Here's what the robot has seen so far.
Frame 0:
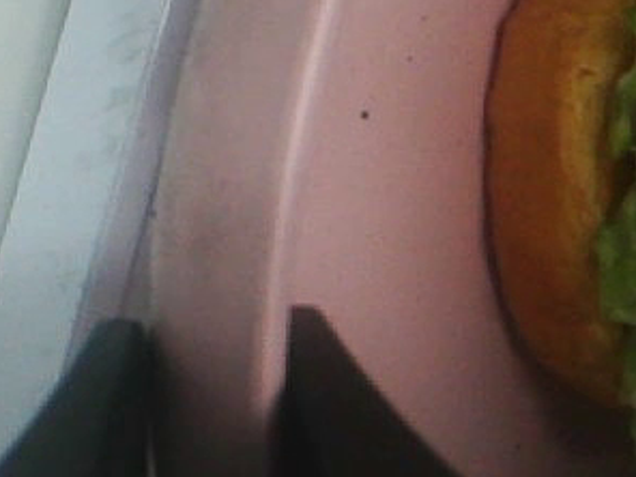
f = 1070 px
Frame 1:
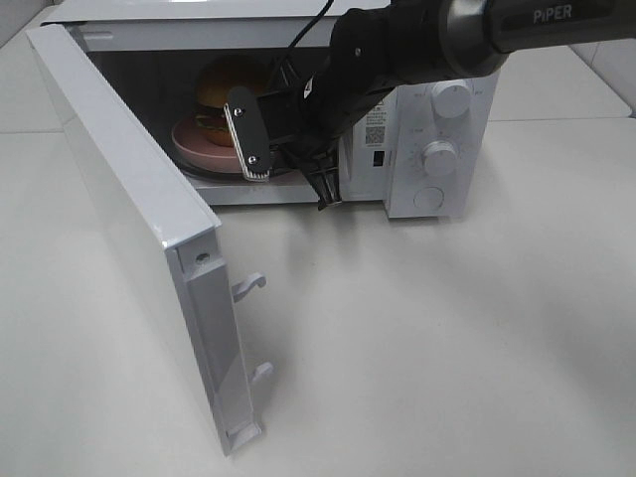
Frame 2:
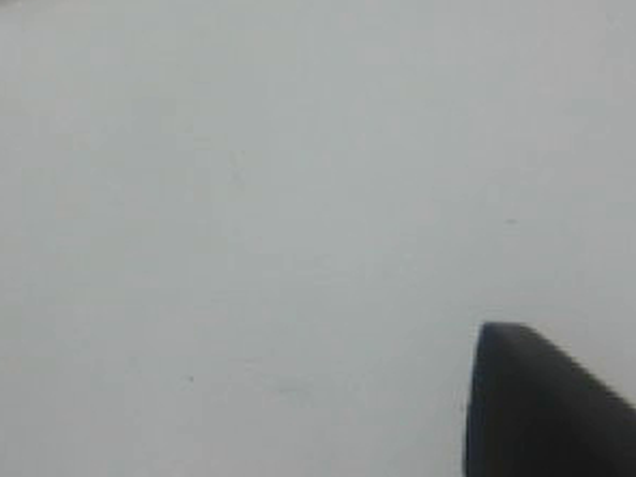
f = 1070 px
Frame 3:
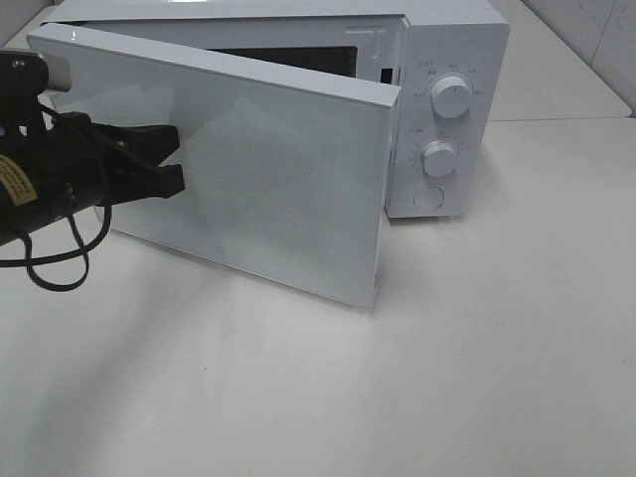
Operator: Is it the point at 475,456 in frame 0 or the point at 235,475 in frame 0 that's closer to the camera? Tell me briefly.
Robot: Going with the point at 235,475 in frame 0.
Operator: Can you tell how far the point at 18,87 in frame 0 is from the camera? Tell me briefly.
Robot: Around 18.4 cm.
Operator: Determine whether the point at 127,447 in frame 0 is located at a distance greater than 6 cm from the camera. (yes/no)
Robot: yes
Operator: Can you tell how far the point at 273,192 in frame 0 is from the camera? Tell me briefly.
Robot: 9.8 cm, roughly.
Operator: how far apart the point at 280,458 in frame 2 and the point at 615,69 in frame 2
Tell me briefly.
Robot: roughly 24.1 cm
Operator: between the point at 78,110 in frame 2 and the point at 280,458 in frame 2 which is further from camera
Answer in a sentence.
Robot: The point at 78,110 in frame 2 is further.
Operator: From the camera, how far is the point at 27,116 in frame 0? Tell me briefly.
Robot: Approximately 18.5 cm.
